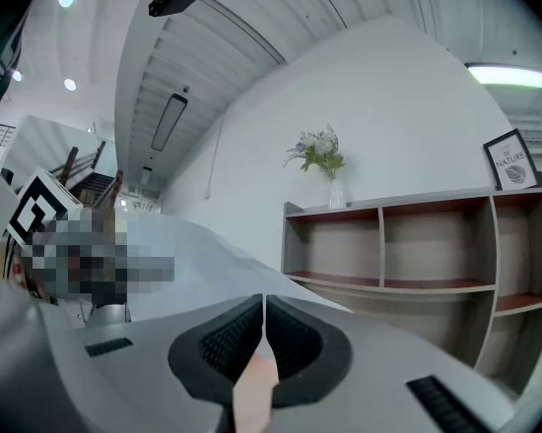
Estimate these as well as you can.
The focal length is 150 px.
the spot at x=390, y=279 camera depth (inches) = 15.3
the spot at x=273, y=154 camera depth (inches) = 35.2
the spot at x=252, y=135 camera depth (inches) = 43.7
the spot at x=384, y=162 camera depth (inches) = 18.8
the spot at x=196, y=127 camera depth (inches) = 81.5
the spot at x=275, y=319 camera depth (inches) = 3.3
